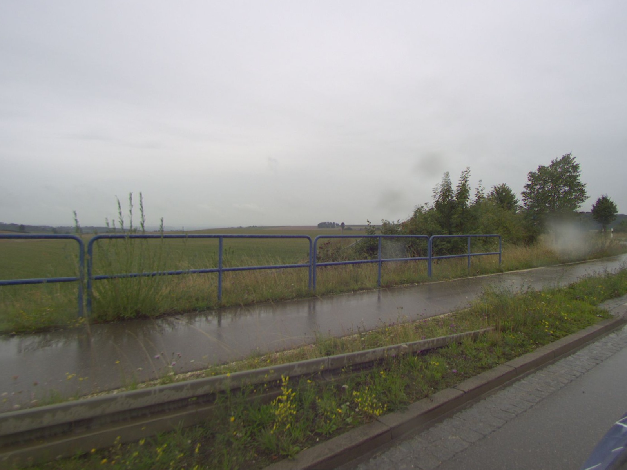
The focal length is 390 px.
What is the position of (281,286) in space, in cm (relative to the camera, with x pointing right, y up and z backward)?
(-63, -100, -780)

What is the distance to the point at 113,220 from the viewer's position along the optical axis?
19.3 ft

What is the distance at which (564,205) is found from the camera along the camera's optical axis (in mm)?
25558

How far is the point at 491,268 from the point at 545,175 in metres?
18.4

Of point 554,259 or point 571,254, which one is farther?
point 571,254

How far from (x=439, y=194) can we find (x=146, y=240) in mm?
13155

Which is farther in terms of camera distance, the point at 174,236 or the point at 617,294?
the point at 617,294

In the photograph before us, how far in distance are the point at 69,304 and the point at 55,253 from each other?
98 centimetres

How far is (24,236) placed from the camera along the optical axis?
196 inches

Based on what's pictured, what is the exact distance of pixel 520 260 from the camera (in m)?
13.7

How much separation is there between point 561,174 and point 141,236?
1114 inches

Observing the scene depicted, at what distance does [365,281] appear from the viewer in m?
9.47

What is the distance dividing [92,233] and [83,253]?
292 millimetres

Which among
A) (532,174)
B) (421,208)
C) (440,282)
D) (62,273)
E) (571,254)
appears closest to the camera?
(62,273)

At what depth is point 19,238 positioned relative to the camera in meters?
5.01

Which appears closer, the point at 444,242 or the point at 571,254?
the point at 444,242

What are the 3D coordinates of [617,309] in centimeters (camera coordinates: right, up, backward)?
(545, -128, -694)

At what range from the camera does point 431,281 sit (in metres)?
10.1

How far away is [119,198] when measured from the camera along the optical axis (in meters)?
5.70

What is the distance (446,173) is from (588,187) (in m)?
15.5

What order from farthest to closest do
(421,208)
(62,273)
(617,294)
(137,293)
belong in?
(421,208)
(617,294)
(137,293)
(62,273)

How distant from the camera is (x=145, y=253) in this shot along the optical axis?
6.04 metres

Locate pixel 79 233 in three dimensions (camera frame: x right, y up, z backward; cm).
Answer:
(-324, 2, -541)
